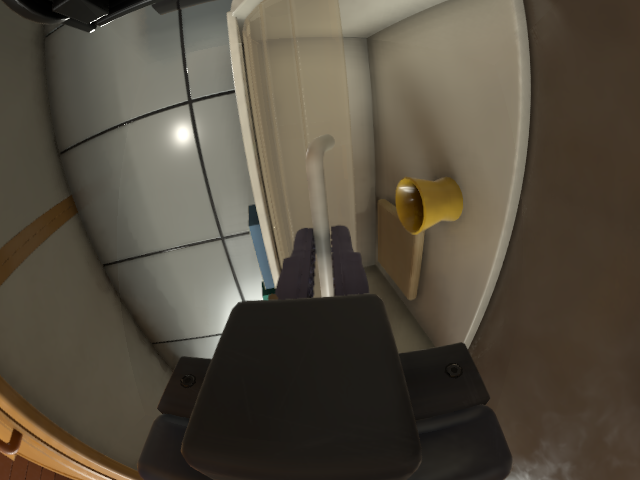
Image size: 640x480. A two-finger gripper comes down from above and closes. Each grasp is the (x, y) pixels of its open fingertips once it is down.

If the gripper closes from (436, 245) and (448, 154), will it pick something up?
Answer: Yes

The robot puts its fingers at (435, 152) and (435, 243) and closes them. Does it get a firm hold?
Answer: Yes

